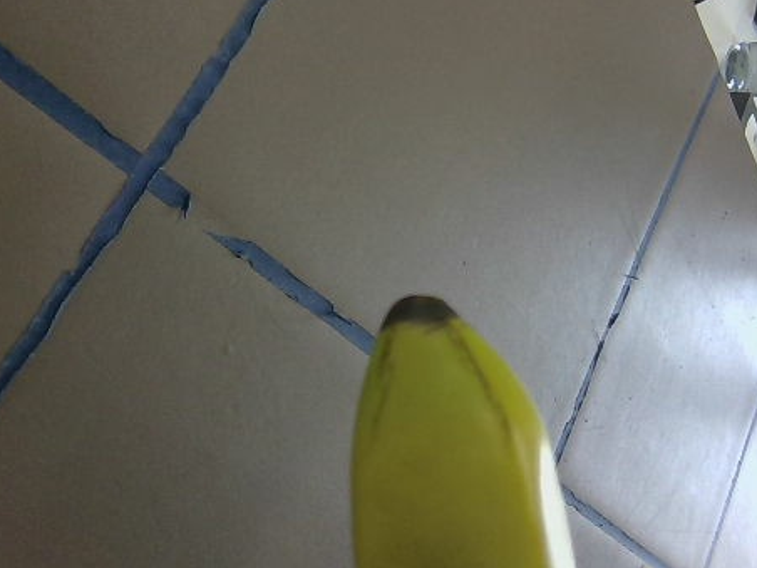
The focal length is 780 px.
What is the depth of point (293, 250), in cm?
37.1
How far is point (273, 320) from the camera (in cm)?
36.8
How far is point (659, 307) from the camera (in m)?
0.678
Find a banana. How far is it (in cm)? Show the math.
Position in the image: (459, 513)
Opposite edges: (352, 459), (551, 459)
Apparent size = 551 − 352 = 199 px
True size ≈ 3.7 cm
Distance = focal length × true size / apparent size = 780 × 3.7 / 199 = 14.5 cm
